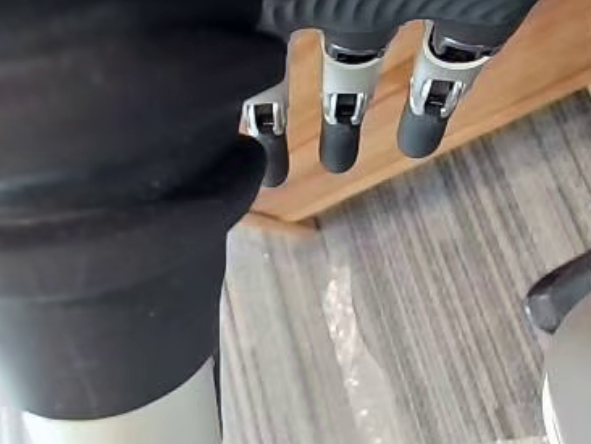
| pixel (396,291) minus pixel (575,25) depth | 0.27 meters |
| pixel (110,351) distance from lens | 0.07 meters |
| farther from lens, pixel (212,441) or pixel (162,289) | Pixel (212,441) |
